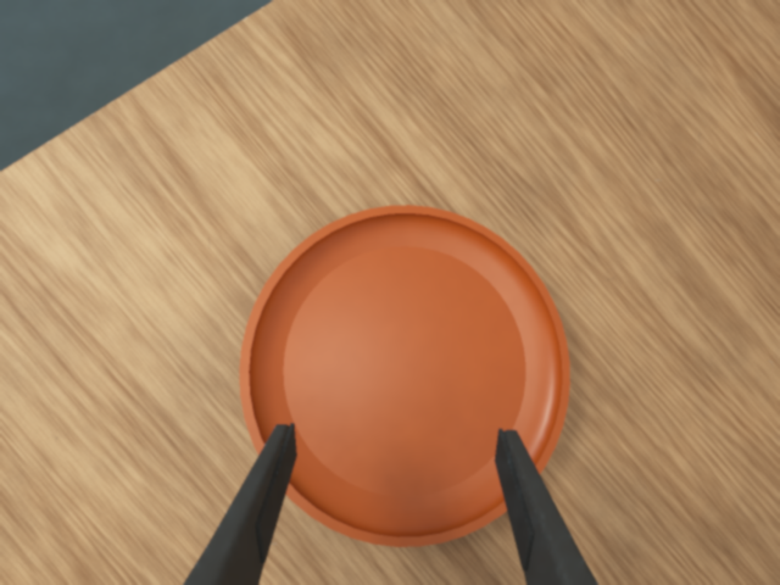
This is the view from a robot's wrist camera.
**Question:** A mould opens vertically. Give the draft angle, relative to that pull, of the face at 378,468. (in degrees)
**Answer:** 90°

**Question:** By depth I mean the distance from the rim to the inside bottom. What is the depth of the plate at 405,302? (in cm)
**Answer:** 0.9cm

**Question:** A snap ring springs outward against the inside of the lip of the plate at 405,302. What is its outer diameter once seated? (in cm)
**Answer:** 12.8cm

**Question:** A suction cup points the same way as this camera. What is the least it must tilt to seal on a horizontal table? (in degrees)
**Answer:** 12°

